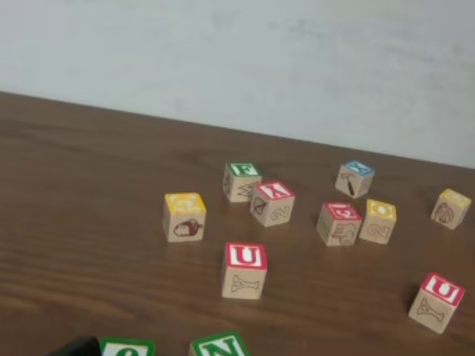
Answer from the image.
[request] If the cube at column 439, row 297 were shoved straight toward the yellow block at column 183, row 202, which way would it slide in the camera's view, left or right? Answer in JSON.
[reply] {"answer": "left"}
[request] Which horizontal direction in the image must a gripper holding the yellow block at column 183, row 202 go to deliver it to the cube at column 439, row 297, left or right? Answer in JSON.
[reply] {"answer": "right"}
